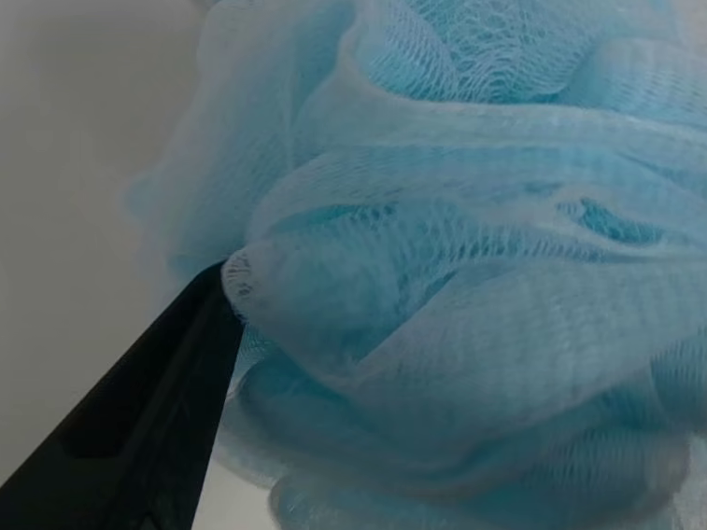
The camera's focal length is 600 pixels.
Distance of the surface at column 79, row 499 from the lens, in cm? 7.0 centimetres
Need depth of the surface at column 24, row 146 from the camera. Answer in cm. 20.8 centimetres
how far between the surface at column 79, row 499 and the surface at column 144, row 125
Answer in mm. 148 millimetres
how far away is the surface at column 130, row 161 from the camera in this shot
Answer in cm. 20.0 centimetres
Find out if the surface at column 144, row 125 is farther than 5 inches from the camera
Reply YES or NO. YES
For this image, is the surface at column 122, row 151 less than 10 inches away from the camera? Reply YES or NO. YES
